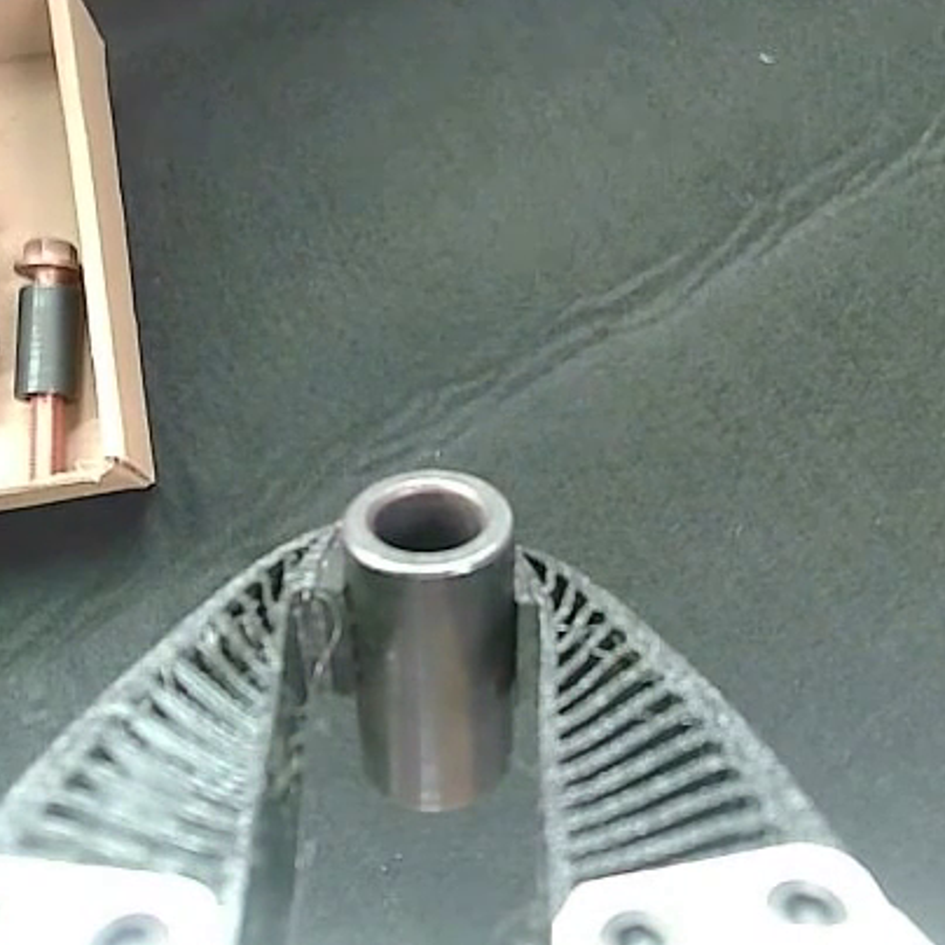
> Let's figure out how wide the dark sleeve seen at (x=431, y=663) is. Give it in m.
0.022 meters
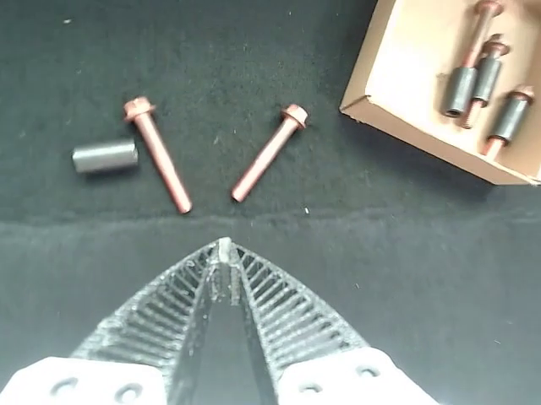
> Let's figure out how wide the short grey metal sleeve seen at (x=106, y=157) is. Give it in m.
0.015 meters
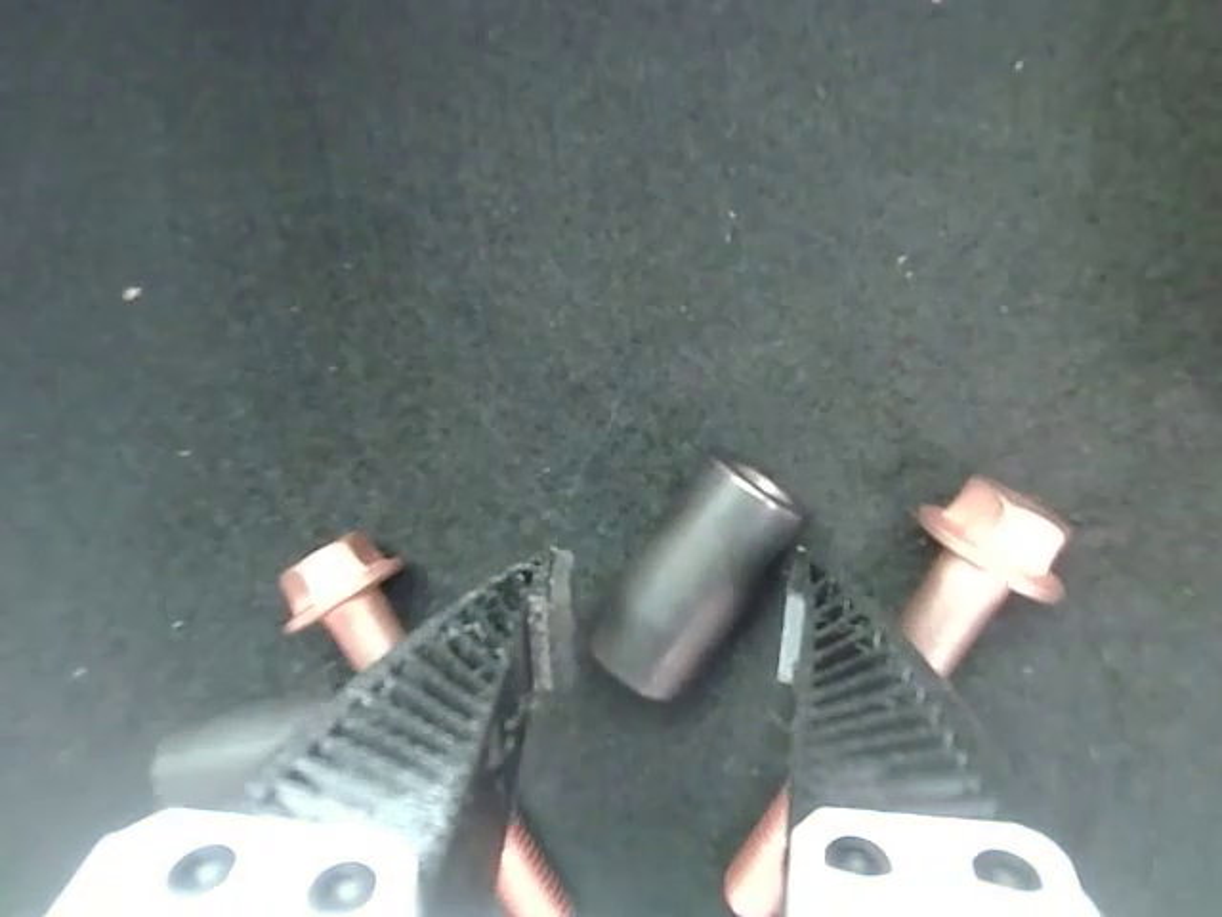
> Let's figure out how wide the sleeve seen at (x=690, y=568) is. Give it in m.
0.017 meters
